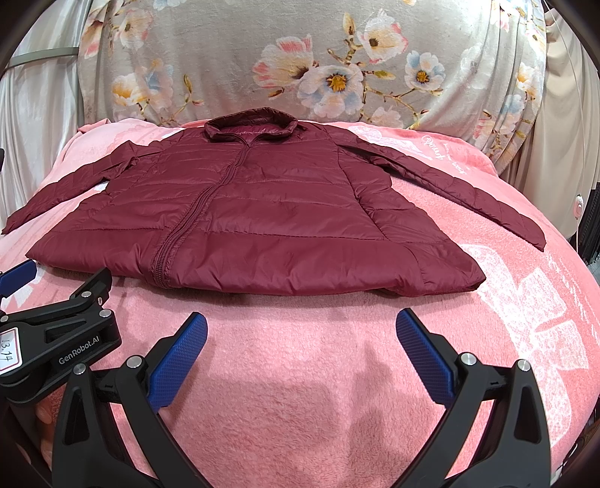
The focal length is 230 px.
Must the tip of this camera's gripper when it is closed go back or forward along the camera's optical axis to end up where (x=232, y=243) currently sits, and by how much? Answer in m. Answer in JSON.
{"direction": "forward", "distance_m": 0.035}

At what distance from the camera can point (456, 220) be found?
24.7 centimetres

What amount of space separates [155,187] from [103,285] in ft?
0.60

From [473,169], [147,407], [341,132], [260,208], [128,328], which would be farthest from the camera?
[473,169]

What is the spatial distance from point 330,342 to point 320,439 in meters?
0.07

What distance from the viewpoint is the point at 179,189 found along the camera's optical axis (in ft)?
0.81

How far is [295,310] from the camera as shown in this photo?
0.16 meters

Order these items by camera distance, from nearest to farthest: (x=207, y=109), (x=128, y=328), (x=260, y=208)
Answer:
(x=128, y=328)
(x=260, y=208)
(x=207, y=109)

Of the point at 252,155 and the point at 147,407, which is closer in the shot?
the point at 147,407

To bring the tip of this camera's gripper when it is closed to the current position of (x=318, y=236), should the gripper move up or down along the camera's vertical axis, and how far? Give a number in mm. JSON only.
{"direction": "up", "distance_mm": 42}

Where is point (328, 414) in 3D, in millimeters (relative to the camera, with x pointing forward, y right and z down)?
(105, 17, 98)

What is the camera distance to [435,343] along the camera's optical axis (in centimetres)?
7.4

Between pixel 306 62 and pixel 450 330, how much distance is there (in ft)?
2.38

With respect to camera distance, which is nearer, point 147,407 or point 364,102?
point 147,407

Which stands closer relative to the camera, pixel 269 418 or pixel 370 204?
pixel 269 418

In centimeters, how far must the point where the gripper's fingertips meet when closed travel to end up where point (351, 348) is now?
4.9

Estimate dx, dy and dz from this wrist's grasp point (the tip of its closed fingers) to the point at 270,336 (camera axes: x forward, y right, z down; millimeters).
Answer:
(16, -21, 25)

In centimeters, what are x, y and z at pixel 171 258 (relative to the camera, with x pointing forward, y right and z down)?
(14.5, -9.0, 1.0)

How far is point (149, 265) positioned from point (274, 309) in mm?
99

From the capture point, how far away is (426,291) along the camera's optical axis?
154 millimetres

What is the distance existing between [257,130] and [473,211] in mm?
509

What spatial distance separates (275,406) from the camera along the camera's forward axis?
4.24 inches

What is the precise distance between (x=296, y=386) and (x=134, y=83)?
932 millimetres

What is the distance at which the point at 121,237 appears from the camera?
6.31 inches

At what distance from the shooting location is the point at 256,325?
0.15 metres

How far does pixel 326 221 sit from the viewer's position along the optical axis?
0.657 ft

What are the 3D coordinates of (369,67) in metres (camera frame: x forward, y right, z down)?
(0.544, 0.222, -0.556)
